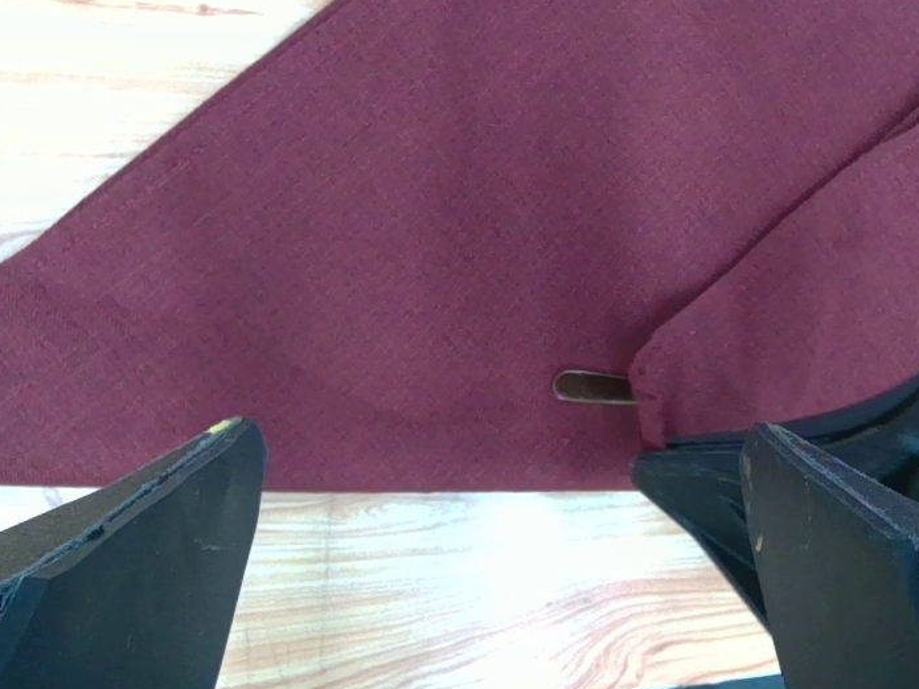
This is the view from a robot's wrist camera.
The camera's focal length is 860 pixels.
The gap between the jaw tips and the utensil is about 18 centimetres.
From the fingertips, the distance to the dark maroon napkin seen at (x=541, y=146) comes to 19 centimetres.
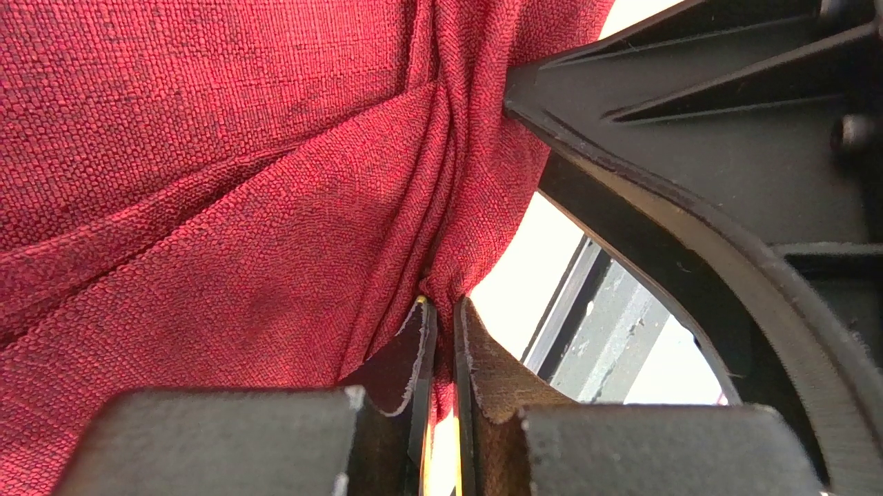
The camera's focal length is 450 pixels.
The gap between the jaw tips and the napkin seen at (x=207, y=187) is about 8 centimetres.
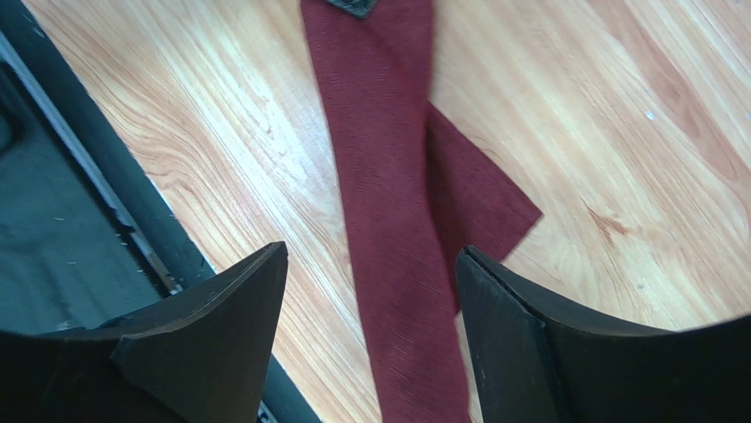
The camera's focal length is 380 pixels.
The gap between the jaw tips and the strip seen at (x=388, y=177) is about 5 centimetres.
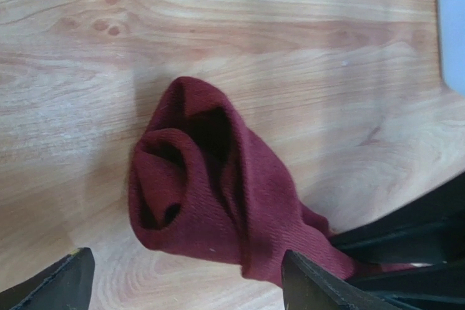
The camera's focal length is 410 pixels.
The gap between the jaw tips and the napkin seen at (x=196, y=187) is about 3 centimetres.
